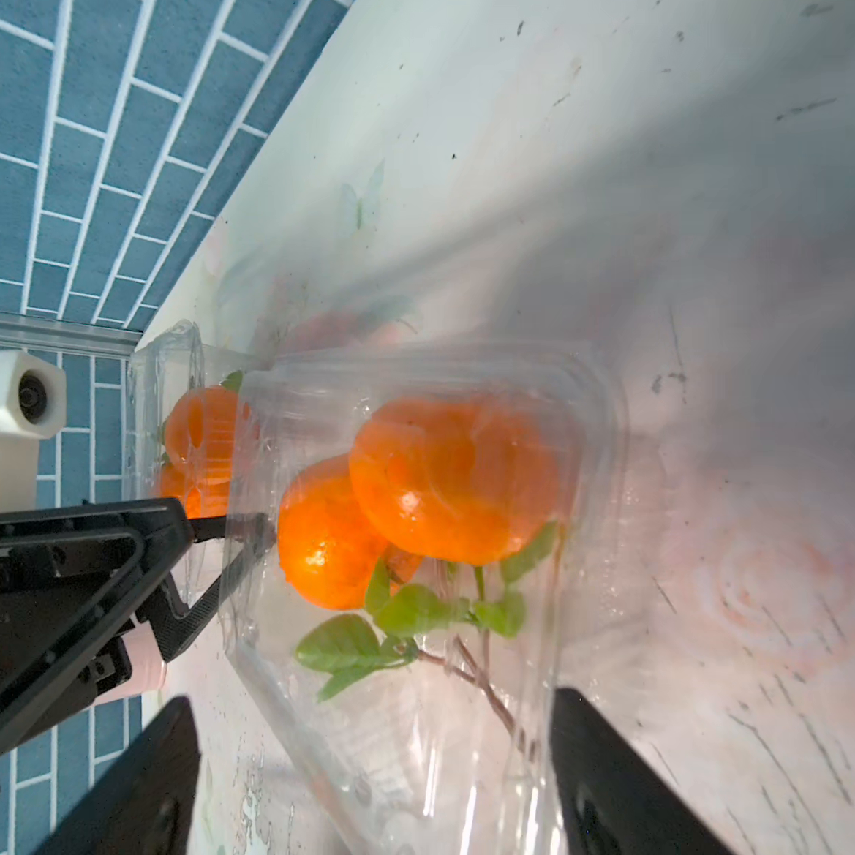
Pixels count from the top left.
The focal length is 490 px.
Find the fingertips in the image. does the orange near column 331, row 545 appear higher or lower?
higher

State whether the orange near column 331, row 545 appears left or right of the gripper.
left

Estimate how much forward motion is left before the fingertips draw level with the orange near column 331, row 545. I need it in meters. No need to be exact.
0.07

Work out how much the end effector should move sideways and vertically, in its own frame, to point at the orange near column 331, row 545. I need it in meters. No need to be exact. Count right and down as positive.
-0.01, 0.02

